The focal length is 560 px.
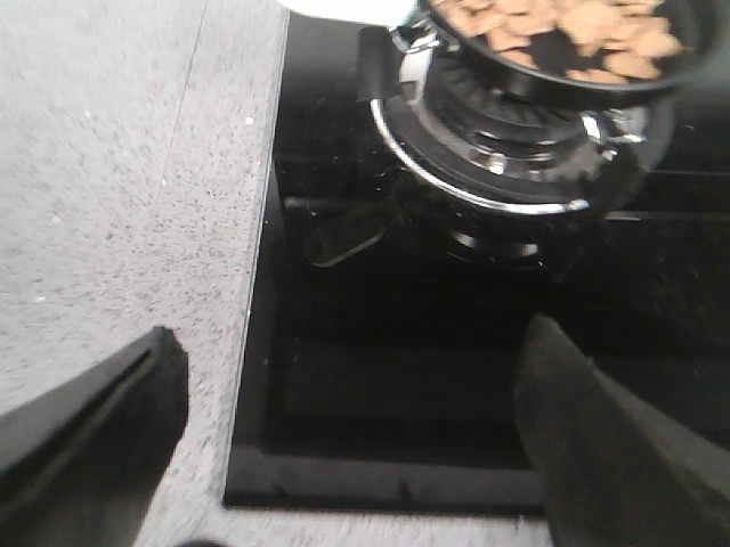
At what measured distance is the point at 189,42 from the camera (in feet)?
1.245

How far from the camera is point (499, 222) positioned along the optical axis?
0.314m

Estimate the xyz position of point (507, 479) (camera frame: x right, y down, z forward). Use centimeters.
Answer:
(6.2, 10.2, 24.9)

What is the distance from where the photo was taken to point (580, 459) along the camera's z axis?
89mm

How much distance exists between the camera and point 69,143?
333 millimetres

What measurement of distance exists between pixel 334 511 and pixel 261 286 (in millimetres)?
113

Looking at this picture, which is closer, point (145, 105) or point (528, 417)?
point (528, 417)

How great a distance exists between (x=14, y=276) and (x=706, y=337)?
1.164ft

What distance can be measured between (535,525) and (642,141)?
0.742ft

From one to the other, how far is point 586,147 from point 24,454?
31.8 centimetres

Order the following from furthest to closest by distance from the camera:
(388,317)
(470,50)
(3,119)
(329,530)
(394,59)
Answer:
(3,119), (394,59), (388,317), (470,50), (329,530)

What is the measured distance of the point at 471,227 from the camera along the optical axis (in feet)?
1.026

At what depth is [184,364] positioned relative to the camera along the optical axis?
104 mm

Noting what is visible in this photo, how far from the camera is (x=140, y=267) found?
294 mm

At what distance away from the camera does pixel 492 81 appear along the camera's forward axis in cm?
26.7

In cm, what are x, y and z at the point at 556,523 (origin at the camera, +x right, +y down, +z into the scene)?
(3.2, 4.6, 9.5)

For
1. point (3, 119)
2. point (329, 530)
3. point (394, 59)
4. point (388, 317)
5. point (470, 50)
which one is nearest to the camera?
point (329, 530)

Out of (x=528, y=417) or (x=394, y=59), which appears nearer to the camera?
(x=528, y=417)

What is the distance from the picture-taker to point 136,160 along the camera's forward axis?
32.8 cm

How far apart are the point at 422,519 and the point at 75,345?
18.1cm

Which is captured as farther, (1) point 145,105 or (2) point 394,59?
(1) point 145,105

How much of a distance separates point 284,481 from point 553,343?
0.180m

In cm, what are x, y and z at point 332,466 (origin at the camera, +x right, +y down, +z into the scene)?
(-1.5, 9.7, 24.8)
